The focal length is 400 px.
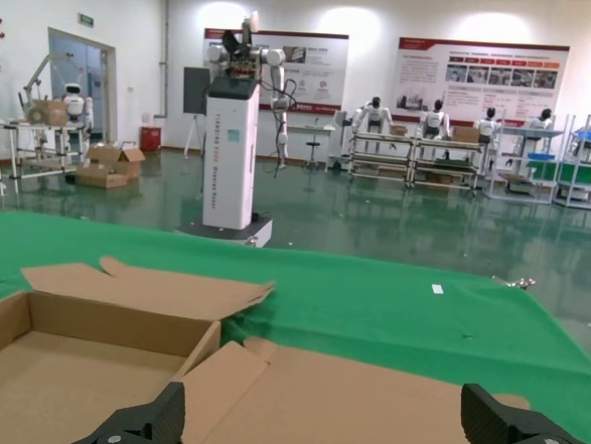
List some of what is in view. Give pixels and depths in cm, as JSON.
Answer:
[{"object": "glossy dark green floor", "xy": [392, 238], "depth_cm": 371.8}]

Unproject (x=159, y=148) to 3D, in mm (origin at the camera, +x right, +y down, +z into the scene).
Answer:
(-2459, -1329, 7131)

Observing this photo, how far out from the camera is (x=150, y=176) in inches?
210.24

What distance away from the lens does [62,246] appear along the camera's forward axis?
2.490ft

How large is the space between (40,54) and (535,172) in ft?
23.030

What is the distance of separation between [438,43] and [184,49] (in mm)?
4146

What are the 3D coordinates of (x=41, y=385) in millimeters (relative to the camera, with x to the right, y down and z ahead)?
(-256, 165, 389)

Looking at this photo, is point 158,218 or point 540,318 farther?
point 158,218

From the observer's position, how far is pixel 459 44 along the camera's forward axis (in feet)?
20.013

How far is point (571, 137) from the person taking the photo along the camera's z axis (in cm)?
567.1

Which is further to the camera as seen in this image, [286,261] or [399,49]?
[399,49]

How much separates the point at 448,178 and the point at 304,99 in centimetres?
265.6

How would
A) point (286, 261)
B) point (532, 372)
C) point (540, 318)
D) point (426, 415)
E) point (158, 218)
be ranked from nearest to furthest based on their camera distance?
point (426, 415), point (532, 372), point (540, 318), point (286, 261), point (158, 218)

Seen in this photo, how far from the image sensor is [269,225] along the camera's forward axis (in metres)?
2.916

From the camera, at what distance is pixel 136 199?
4.250 metres

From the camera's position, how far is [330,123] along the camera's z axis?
6.617 m

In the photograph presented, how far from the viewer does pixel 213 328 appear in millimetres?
433

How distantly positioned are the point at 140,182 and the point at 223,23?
10.634 ft
